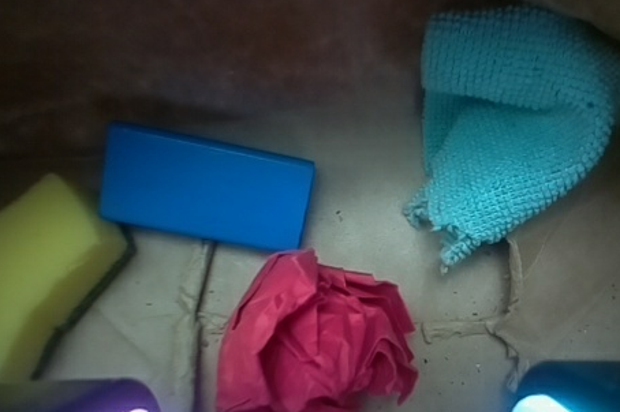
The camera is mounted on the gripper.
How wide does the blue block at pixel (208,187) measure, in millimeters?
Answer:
29 mm.
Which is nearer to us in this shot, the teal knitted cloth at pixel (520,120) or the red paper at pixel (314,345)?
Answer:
The red paper.
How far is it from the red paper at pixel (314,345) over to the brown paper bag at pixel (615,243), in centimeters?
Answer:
11.0 cm.
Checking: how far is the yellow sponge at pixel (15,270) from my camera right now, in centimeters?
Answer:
12.3 cm.
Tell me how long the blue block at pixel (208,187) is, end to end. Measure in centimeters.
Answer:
6.1 cm.
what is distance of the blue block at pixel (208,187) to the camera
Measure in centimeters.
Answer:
13.2 cm.
